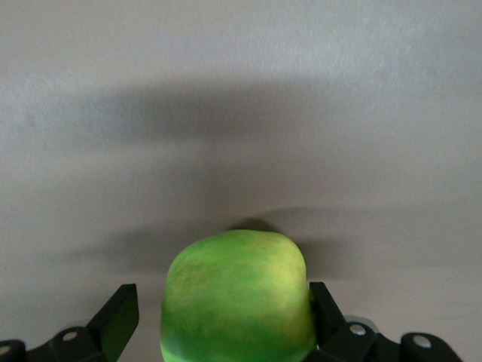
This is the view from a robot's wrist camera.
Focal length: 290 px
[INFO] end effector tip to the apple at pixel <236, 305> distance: 5 cm
